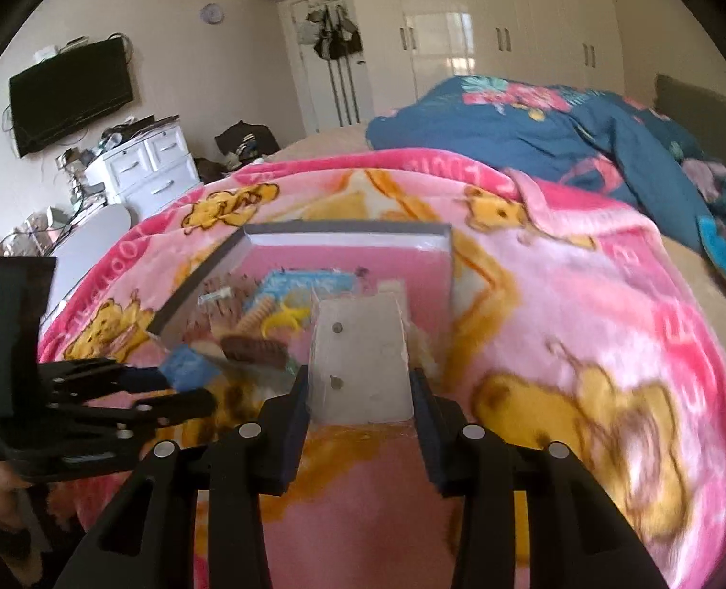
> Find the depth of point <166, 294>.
36.8 cm
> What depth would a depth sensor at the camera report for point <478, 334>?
24.8 cm
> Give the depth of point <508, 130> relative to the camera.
41.9 cm
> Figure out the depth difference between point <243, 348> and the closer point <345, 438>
4.7 cm
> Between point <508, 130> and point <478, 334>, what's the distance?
40.5 cm
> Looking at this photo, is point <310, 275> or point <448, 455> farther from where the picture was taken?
point <310, 275>
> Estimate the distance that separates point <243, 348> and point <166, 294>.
23.5 cm
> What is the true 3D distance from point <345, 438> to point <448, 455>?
14.2 cm
